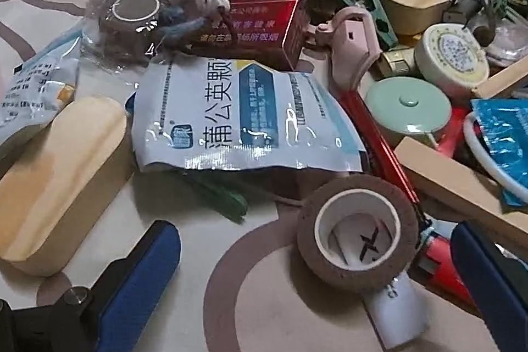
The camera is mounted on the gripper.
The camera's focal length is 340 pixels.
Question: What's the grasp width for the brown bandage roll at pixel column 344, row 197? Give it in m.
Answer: 0.042m

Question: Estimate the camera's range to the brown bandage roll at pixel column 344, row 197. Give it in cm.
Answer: 12.0cm

